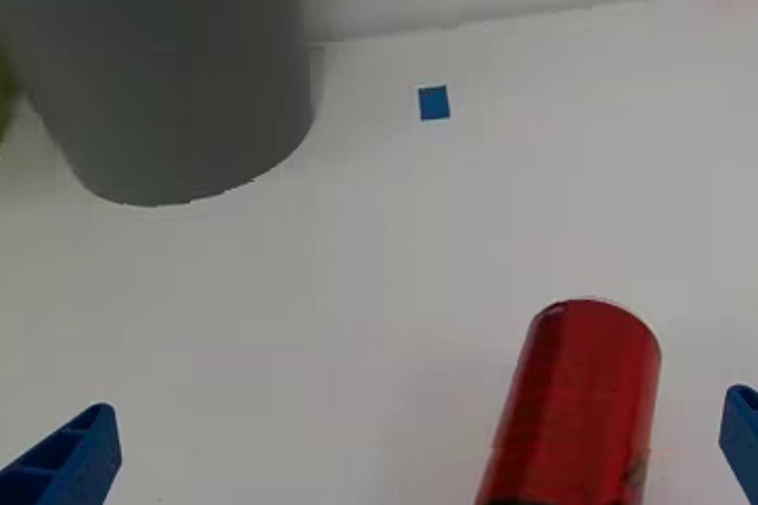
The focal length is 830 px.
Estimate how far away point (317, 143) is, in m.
0.505
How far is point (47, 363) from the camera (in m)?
0.382
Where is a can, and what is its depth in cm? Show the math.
Position in the image: (572, 466)
Endpoints: (492, 448), (643, 482)
Apparent size = √((643 − 492)² + (482 − 448)²) = 155 px
True size ≈ 5.0 cm
Distance from the camera = focal length × true size / apparent size = 830 × 5.0 / 155 = 26.8 cm
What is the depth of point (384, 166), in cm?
47.9
